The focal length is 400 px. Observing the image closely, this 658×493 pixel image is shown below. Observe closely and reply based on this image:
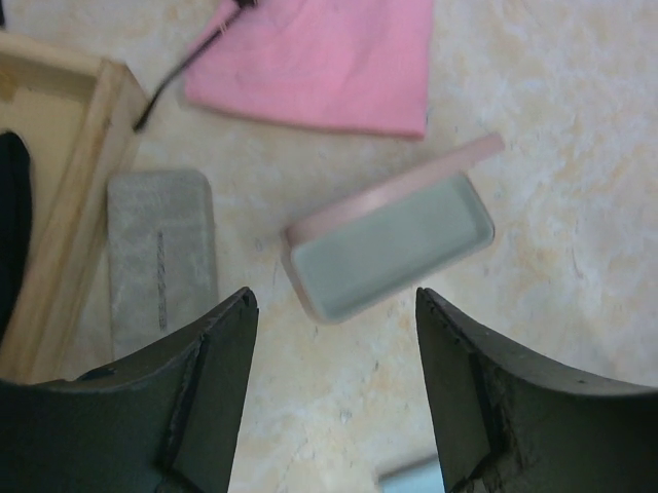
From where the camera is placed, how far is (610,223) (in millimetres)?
358

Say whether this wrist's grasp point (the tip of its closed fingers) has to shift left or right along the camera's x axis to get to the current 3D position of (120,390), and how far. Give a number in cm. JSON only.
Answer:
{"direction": "left", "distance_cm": 3.2}

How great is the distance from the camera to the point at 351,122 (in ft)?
1.064

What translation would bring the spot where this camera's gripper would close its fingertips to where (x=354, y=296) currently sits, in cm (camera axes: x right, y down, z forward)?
(1.4, 1.9, 16.5)

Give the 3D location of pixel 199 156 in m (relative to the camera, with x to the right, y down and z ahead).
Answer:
(-0.108, -0.073, 0.321)

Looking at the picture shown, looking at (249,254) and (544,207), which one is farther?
(544,207)

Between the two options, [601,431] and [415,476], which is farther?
[415,476]

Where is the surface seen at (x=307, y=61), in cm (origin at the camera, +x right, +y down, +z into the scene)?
(-2.2, -15.2, 32.6)

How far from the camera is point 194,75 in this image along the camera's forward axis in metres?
0.312

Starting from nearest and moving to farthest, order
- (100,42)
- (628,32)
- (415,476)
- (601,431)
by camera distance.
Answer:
1. (601,431)
2. (415,476)
3. (100,42)
4. (628,32)

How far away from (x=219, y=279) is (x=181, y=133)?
123 millimetres

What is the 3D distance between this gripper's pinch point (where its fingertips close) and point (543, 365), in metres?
0.081

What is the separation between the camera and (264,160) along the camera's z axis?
1.072 feet

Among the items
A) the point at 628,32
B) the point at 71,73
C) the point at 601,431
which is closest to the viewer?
the point at 601,431

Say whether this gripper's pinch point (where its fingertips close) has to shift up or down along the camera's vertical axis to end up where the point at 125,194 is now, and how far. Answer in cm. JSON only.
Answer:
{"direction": "up", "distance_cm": 5.5}

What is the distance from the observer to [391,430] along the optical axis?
0.303 metres

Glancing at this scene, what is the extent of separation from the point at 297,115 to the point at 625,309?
326mm

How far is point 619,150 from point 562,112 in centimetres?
6.5

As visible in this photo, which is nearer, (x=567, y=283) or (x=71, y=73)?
(x=71, y=73)

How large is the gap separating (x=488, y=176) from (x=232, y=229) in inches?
8.79

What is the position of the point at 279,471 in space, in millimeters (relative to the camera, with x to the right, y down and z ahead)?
(-40, 163, 288)

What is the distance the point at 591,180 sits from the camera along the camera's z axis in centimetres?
36.4

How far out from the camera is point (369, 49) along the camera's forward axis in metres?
0.329

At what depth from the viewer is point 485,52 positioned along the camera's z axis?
1.225 feet

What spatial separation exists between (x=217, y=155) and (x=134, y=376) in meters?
0.276

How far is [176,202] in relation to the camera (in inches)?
10.93

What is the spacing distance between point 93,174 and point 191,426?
0.768ft
